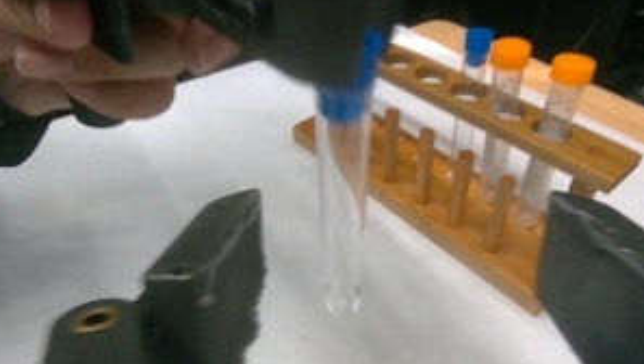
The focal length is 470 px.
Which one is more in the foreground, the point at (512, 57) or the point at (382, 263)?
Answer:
point at (512, 57)
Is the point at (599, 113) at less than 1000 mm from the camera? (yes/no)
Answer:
Yes
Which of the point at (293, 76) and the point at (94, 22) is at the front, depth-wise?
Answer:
point at (293, 76)
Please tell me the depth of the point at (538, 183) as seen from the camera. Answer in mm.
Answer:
279
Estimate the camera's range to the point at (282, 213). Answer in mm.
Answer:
344
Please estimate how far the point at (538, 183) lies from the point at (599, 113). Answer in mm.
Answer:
246
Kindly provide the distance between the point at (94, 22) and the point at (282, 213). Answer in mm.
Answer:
223
